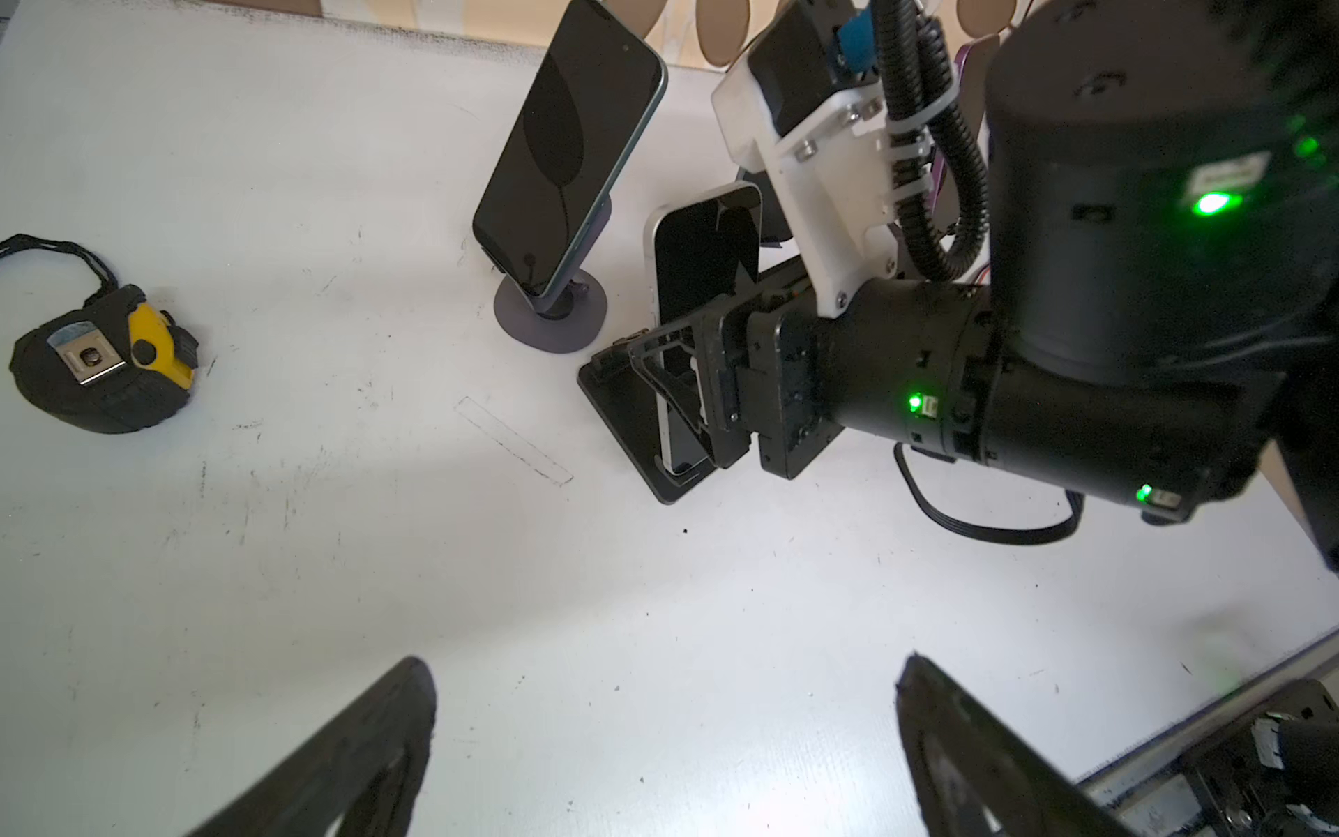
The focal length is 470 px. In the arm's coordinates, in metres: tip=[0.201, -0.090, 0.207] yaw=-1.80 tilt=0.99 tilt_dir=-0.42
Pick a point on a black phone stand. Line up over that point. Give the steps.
Black phone stand: at (623, 420)
Going straight down, the gripper lands at: (568, 689)
Offset right in the picture ≈ 0.024 m
Offset up in the picture ≈ 0.159 m
Picture right, in the arm's axes = (cos(yaw), sin(yaw)) = (cos(-1.80), sin(-1.80)) = (-0.227, -0.974)
Picture up, in the arm's axes = (-sin(yaw), cos(yaw)) = (0.974, -0.227)
Move = offset right × picture right + offset up × picture up = 0.024 × (-0.227, -0.974) + 0.159 × (0.974, -0.227) = (0.149, -0.059) m
New position = tip + move = (0.201, -0.090) + (0.149, -0.059) = (0.350, -0.149) m
Length of the move = √(0.149² + (-0.059)²) = 0.160 m
Lined up before moving (within 0.02 m)? 0.160 ≥ 0.02, so no
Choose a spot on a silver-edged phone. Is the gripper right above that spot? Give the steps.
Silver-edged phone: at (706, 253)
Going straight down, the gripper lands at: (568, 689)
Offset right in the picture ≈ 0.036 m
Offset up in the picture ≈ 0.172 m
Picture right, in the arm's axes = (cos(yaw), sin(yaw)) = (cos(-1.80), sin(-1.80)) = (-0.227, -0.974)
Picture up, in the arm's axes = (-sin(yaw), cos(yaw)) = (0.974, -0.227)
Move = offset right × picture right + offset up × picture up = 0.036 × (-0.227, -0.974) + 0.172 × (0.974, -0.227) = (0.159, -0.074) m
New position = tip + move = (0.201, -0.090) + (0.159, -0.074) = (0.360, -0.164) m
Length of the move = √(0.159² + (-0.074)²) = 0.175 m
Lined up (within 0.02 m)? 0.175 ≥ 0.02, so no
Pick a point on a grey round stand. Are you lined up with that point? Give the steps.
Grey round stand: at (549, 326)
Going straight down, the gripper lands at: (568, 689)
Offset right in the picture ≈ -0.036 m
Offset up in the picture ≈ 0.228 m
Picture right, in the arm's axes = (cos(yaw), sin(yaw)) = (cos(-1.80), sin(-1.80)) = (-0.227, -0.974)
Picture up, in the arm's axes = (-sin(yaw), cos(yaw)) = (0.974, -0.227)
Move = offset right × picture right + offset up × picture up = -0.036 × (-0.227, -0.974) + 0.228 × (0.974, -0.227) = (0.230, -0.017) m
New position = tip + move = (0.201, -0.090) + (0.230, -0.017) = (0.431, -0.107) m
Length of the move = √(0.230² + (-0.017)²) = 0.231 m
Lined up (within 0.02 m)? 0.231 ≥ 0.02, so no
